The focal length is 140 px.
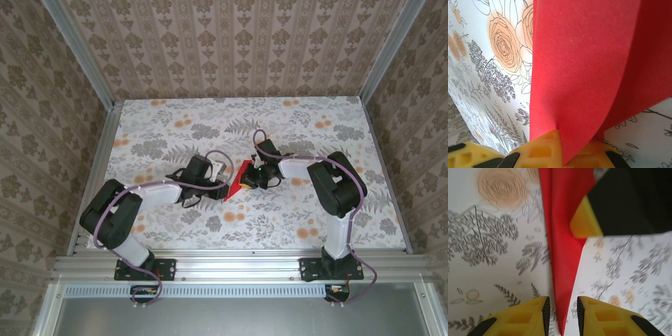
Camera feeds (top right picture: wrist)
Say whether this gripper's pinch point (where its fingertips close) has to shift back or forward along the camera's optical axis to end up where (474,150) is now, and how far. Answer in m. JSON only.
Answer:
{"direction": "forward", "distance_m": 0.038}

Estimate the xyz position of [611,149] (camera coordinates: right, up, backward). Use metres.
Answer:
(0.024, -0.031, -0.064)

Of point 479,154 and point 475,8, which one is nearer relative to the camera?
point 475,8

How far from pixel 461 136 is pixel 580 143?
717mm

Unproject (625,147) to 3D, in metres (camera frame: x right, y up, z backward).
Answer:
(0.030, -0.030, -0.063)

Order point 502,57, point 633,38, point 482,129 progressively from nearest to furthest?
point 633,38
point 502,57
point 482,129

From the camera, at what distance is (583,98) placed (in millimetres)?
62

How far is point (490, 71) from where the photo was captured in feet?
0.44

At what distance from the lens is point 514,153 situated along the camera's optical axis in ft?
0.20

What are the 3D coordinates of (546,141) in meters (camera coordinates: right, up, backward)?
(-0.008, -0.031, -0.073)

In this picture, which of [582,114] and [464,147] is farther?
[464,147]

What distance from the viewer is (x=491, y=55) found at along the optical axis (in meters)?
0.12

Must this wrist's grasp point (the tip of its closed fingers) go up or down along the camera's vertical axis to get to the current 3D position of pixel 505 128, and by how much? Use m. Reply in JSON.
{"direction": "down", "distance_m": 0.024}

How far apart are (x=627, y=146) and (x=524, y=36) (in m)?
0.08

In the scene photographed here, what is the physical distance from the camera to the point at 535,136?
0.11 meters

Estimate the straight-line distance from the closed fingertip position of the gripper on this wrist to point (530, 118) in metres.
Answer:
0.03

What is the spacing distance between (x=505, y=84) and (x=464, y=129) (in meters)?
0.64

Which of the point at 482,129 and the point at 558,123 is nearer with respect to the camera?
the point at 558,123

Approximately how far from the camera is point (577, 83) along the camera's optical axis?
6.2 centimetres

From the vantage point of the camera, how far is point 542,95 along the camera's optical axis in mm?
83

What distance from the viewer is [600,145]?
2.65 inches

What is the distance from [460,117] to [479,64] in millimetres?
581

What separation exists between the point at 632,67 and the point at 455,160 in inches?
6.45

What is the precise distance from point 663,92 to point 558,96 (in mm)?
46

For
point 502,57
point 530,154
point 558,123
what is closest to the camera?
point 530,154

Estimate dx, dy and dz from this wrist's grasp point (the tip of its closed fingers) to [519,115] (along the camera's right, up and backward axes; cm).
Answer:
(-4.0, 0.6, -3.6)

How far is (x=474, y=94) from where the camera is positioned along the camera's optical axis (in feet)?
0.72
